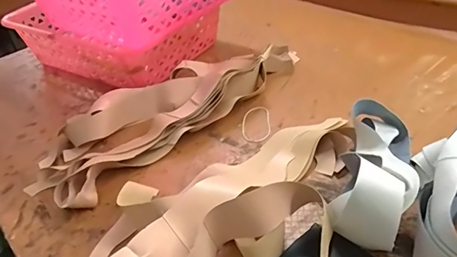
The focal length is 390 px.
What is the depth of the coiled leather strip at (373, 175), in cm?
48.9
